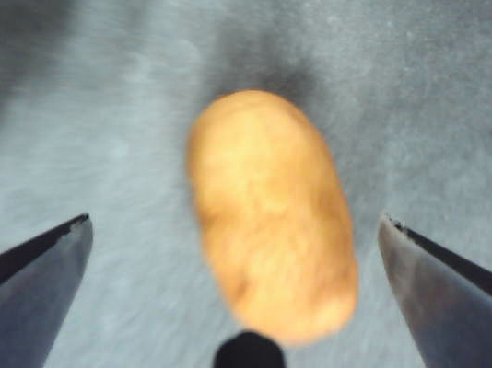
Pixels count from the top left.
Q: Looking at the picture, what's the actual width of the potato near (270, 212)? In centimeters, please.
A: 5.3cm.
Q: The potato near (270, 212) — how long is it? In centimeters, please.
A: 9.3cm.
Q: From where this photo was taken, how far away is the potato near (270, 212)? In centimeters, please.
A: 13.6cm.
